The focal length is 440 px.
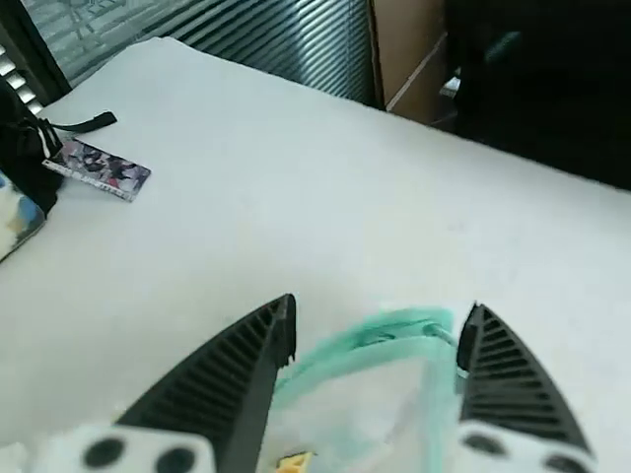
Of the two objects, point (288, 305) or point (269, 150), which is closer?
point (288, 305)

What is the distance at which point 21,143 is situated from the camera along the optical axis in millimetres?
448

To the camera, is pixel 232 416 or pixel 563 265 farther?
pixel 563 265

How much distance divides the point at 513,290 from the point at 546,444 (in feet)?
1.109

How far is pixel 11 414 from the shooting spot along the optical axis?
1.193 feet

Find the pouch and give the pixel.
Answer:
[367, 345]

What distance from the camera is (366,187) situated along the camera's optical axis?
1.575 ft

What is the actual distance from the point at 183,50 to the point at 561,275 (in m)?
0.605

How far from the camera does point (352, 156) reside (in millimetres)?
511

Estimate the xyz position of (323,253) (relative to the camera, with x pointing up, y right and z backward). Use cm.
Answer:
(-1.6, -0.2, -43.3)

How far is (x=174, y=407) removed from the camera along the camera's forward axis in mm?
86

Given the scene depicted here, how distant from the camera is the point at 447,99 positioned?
0.756 meters

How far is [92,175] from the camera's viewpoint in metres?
0.496

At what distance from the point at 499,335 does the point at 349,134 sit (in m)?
0.446

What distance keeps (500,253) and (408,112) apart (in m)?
1.060

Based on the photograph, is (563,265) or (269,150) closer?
(563,265)

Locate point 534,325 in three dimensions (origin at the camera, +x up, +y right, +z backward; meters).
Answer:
(-0.073, 0.173, -0.368)

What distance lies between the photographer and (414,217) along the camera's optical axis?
17.68 inches
